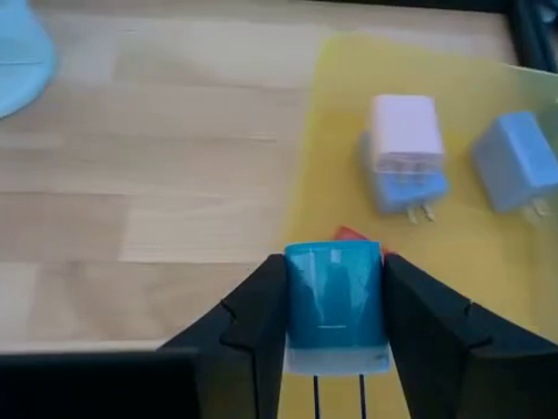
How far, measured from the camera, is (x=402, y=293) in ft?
0.270

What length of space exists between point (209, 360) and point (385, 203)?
0.724 ft

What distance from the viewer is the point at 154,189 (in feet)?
0.877

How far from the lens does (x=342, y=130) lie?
28.7 cm

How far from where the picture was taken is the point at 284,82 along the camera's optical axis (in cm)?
30.4

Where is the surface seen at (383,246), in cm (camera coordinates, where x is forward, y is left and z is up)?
(25.5, -7.2, -2.5)

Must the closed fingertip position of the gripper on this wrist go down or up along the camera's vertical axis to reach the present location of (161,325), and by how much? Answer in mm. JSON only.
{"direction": "down", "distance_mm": 52}

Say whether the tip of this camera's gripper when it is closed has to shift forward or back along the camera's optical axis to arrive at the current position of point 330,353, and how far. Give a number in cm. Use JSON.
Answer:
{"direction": "back", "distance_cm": 1.9}

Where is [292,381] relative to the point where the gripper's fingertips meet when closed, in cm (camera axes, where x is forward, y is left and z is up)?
(11.6, 1.0, -8.4)

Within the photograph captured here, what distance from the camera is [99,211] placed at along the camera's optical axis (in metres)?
0.261

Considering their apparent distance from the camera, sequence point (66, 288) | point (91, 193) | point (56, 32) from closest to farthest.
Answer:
1. point (66, 288)
2. point (91, 193)
3. point (56, 32)

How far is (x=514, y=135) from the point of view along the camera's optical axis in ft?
0.771

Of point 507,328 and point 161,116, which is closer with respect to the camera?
point 507,328

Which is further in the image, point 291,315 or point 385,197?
point 385,197

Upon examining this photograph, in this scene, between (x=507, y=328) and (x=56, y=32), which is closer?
(x=507, y=328)

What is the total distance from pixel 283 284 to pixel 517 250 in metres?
0.241

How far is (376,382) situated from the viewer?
22.5cm

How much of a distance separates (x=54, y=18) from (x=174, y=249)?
228mm

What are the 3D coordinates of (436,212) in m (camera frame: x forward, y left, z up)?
(0.266, -0.115, -0.002)

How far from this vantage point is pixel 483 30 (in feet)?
1.091

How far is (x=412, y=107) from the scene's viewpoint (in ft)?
0.749

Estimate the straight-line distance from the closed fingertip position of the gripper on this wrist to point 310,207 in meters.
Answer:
0.158

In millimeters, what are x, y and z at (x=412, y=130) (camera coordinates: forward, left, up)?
(224, -81, 48)

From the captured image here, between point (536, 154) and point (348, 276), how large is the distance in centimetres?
21.1

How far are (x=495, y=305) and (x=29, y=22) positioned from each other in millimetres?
400

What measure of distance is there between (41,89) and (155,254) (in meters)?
0.159

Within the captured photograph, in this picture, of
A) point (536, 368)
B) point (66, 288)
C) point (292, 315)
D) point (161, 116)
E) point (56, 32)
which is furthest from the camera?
point (56, 32)
